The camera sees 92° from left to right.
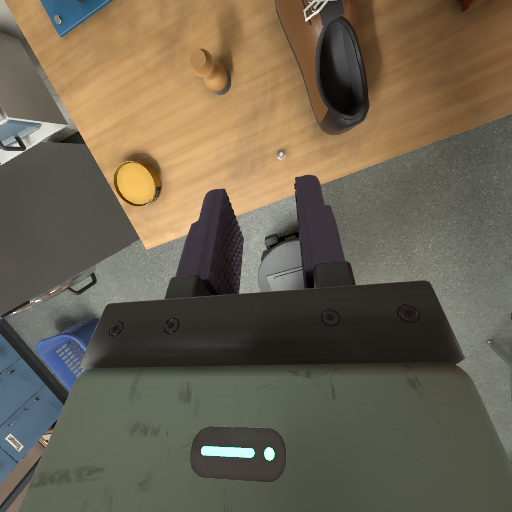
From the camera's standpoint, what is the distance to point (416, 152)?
116.7 cm

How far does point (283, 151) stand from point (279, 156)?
0.01m

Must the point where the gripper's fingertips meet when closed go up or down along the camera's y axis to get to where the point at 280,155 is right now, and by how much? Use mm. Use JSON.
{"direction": "up", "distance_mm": 145}

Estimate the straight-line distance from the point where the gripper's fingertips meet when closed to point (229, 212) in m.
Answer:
0.02

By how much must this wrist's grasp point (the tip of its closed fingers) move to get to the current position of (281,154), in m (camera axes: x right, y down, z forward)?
(0.037, -0.146, 0.282)

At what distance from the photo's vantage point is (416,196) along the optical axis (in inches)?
48.81

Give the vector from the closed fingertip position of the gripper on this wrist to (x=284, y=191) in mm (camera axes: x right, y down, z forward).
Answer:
(46, -93, 313)

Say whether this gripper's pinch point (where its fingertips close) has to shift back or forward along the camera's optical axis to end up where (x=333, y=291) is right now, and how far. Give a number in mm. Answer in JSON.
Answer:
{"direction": "back", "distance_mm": 64}

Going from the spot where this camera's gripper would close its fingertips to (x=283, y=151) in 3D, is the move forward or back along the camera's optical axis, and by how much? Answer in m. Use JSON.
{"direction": "forward", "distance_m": 0.282}

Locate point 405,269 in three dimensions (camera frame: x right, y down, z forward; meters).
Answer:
(0.845, 0.076, 1.390)

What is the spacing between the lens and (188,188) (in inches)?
18.21

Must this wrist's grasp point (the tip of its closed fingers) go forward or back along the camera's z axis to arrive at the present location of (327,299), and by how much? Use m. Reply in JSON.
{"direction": "back", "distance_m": 0.065}

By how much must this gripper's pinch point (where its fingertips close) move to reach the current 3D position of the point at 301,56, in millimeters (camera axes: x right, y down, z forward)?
(54, -238, 193)

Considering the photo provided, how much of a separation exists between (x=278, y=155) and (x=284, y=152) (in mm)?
11

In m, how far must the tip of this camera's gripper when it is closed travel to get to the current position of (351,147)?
0.35

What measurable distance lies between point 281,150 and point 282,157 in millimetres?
11

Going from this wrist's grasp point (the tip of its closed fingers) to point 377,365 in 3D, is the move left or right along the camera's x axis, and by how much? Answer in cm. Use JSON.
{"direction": "right", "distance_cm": 2.1}

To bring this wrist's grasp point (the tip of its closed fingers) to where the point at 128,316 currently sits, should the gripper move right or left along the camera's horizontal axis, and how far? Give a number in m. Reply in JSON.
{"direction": "left", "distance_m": 0.044}

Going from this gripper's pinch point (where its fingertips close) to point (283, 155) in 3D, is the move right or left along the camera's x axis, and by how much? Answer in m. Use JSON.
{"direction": "right", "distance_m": 0.041}

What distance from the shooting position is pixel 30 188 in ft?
3.21
